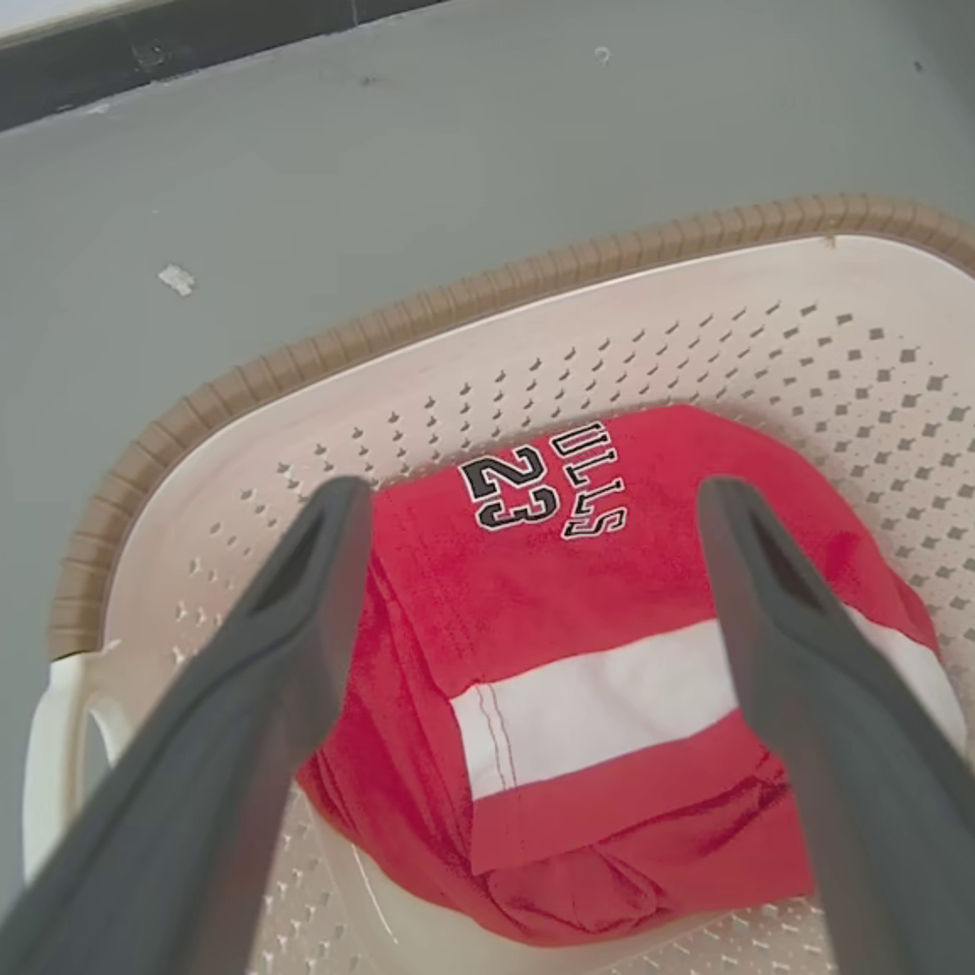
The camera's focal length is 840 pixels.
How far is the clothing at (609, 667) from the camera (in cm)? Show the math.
Actual size ~ 17.2 cm
Opposite edges: (551, 433), (673, 919)
Size in the image = sqrt((673 - 551)**2 + (919 - 433)**2) = 501 px
Depth = focal length * actual size / size in the image = 840 * 17.2 / 501 = 28.8 cm
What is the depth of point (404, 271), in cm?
39.6
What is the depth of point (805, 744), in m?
0.076
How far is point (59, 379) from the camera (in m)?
0.359
